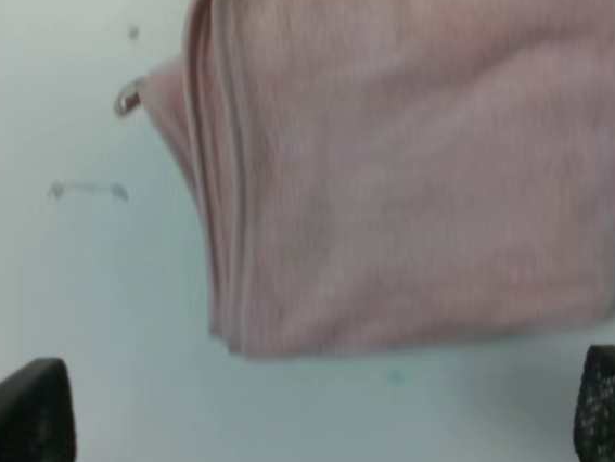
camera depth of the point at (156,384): 14.0 inches
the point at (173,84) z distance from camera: 12.1 inches
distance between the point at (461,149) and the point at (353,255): 2.7 inches
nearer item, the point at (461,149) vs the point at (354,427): The point at (461,149)
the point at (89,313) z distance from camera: 13.8 inches
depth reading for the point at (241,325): 12.3 inches
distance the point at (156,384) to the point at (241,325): 3.0 inches
